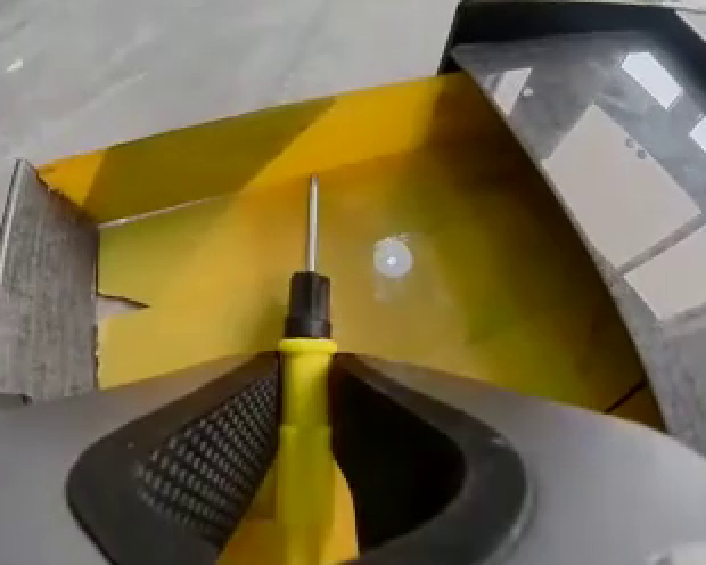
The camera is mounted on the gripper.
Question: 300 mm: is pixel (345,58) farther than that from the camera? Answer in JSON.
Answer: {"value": false}

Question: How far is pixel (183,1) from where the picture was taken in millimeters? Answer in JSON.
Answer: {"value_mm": 192}

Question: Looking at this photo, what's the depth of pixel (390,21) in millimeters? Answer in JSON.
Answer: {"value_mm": 193}

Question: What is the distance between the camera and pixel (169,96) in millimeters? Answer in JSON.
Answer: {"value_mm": 162}

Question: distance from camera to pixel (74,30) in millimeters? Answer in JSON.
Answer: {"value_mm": 177}

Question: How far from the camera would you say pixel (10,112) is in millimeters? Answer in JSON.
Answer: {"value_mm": 150}

